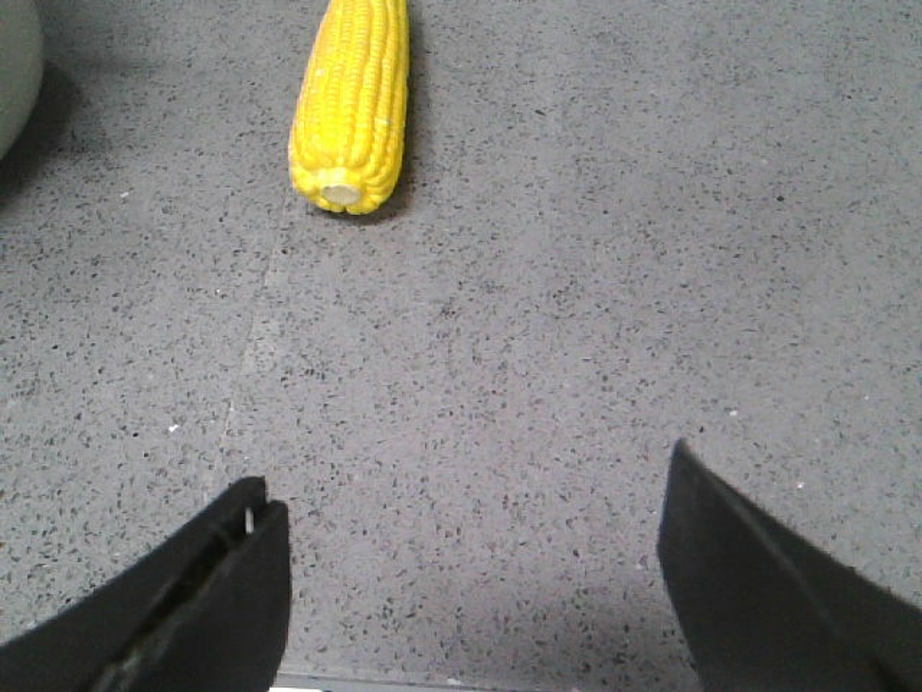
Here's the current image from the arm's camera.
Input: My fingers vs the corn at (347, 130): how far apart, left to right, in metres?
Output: For the corn at (347, 130): 0.052 m to the left.
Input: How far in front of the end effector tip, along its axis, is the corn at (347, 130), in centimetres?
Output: Approx. 22.3 cm.
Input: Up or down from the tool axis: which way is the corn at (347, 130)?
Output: In the end effector's frame, the vertical direction toward the corn at (347, 130) is up.
